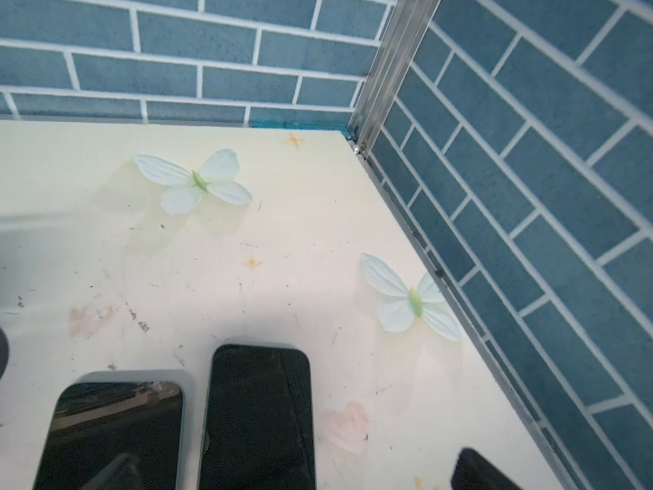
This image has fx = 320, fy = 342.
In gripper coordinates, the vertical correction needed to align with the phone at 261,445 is 3.5 inches down.
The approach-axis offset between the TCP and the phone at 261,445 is 3.0 inches.
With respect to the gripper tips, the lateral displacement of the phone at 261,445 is 0.7 inches to the left.
